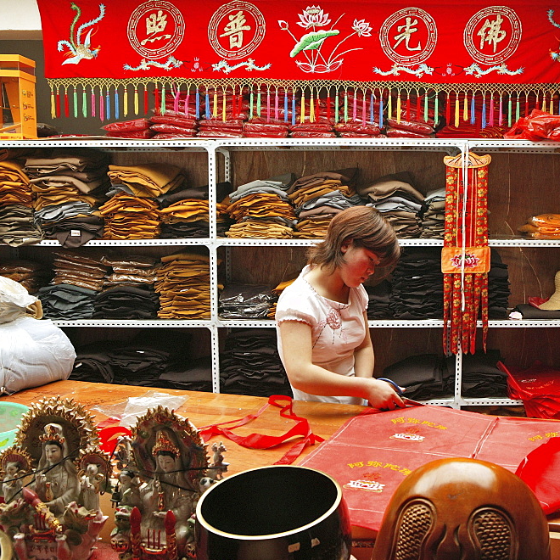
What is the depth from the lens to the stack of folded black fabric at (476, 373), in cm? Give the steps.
Edges: (449, 371), (502, 371)
Real size parallel to the image plane ≈ 30.5 cm
Apparent size = 502 − 449 = 53 px
Focal length ≈ 650 px
Depth = focal length × real size / apparent size = 650 × 30.5 / 53 = 374.1 cm
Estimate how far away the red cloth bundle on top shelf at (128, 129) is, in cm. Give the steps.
Edges: (103, 128), (150, 128)
Real size parallel to the image plane ≈ 26.7 cm
Apparent size = 150 − 103 = 47 px
Depth = focal length × real size / apparent size = 650 × 26.7 / 47 = 369.3 cm
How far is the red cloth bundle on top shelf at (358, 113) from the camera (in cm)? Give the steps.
Edges: (358, 89), (358, 137)
Real size parallel to the image plane ≈ 27.3 cm
Apparent size = 137 − 89 = 48 px
Depth = focal length × real size / apparent size = 650 × 27.3 / 48 = 369.7 cm
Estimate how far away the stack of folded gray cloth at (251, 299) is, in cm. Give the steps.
Edges: (218, 301), (275, 301)
Real size parallel to the image plane ≈ 32.7 cm
Apparent size = 275 − 218 = 57 px
Depth = focal length × real size / apparent size = 650 × 32.7 / 57 = 372.9 cm
